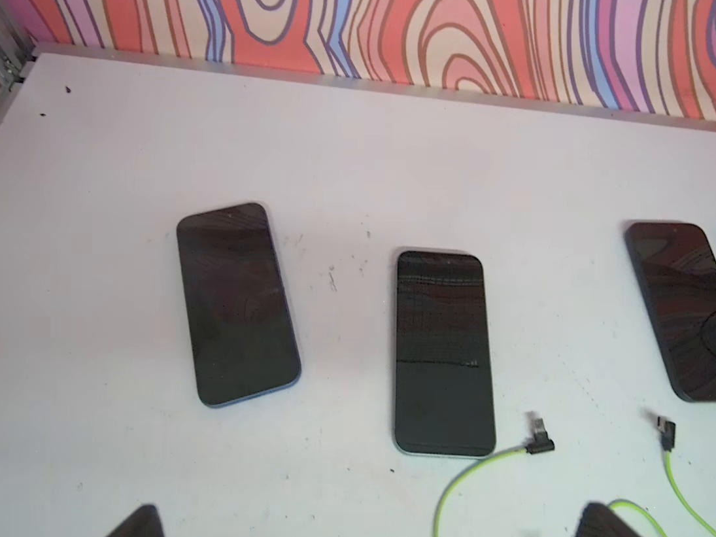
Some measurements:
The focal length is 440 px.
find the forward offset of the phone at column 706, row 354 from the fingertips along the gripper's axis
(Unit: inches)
Approximately 8.6 in.
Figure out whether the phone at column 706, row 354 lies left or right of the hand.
Right.
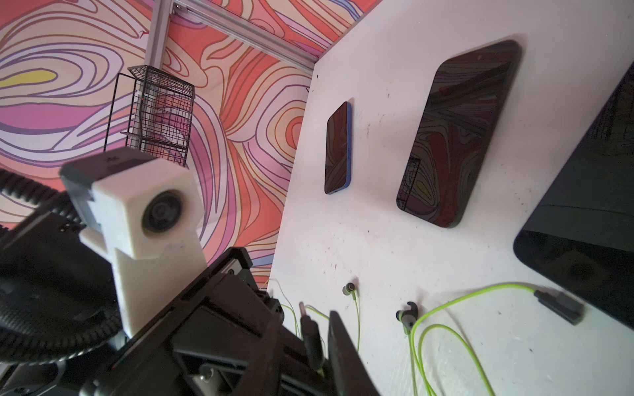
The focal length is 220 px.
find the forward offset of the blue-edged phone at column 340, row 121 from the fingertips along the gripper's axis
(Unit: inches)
Approximately 14.2 in.
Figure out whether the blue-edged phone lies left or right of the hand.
Right.
